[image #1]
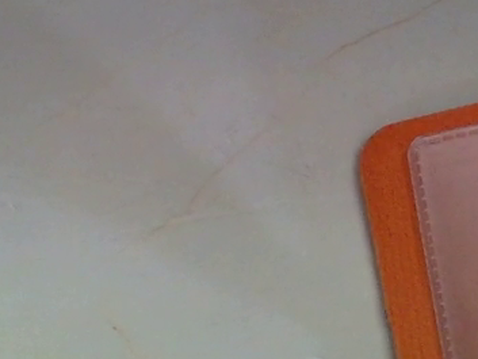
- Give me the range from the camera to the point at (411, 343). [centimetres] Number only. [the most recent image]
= 9.7
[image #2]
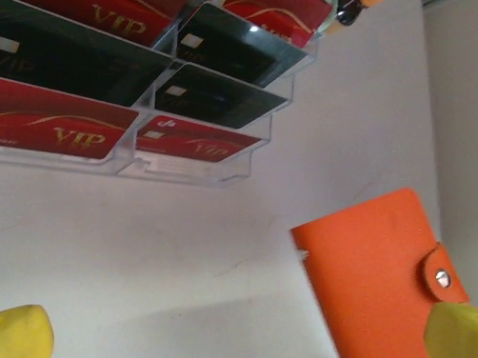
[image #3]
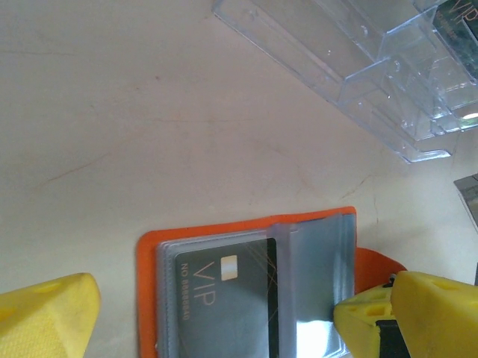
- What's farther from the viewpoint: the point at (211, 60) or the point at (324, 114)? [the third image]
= point at (324, 114)
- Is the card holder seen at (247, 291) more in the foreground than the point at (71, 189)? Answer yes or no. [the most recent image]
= No
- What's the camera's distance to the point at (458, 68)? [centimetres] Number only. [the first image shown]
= 10.3
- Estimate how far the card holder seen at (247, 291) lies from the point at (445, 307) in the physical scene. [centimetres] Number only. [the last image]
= 9.5
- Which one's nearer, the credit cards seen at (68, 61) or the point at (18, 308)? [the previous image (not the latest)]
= point at (18, 308)
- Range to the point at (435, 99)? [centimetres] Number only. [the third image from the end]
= 10.2
